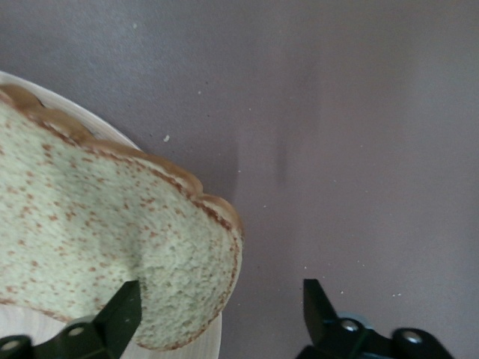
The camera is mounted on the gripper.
Operator: Is the bread at (98,239) to the gripper's left or to its right?
Robot: Left
Operator: In the wrist camera, up or down from the end effector centerline, how far is the bread at (98,239)?
Robot: Up: 3.3 centimeters
